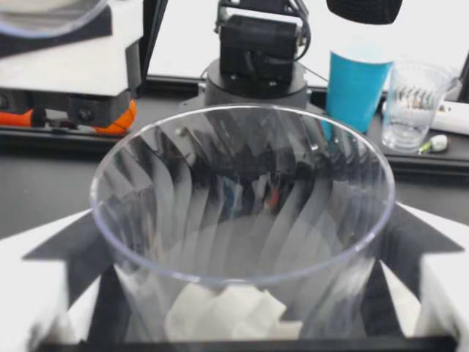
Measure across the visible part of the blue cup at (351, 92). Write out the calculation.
Real size ≈ 6.7 cm
Opposite edges: (328, 89), (379, 97)
Apparent size = sqrt((379 - 328)^2 + (97 - 89)^2) = 52 px
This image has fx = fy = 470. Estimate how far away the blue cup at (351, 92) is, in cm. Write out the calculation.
Distance = focal length * real size / apparent size = 470 * 6.7 / 52 = 60.6 cm
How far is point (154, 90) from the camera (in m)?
0.702
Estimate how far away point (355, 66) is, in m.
0.576
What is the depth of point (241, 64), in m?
0.536
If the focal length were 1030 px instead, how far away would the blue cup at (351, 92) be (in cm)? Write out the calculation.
Distance = focal length * real size / apparent size = 1030 * 6.7 / 52 = 132.7 cm
